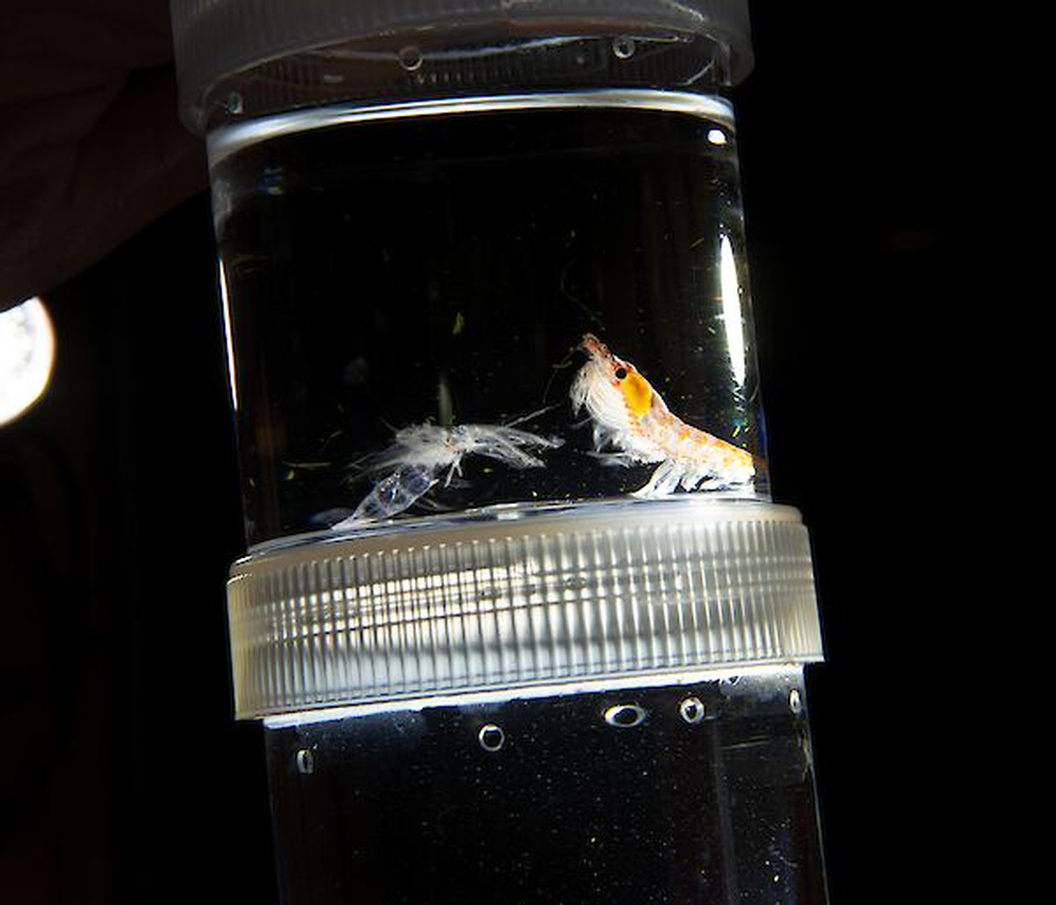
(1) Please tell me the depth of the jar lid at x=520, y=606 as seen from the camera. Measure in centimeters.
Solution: 26.3
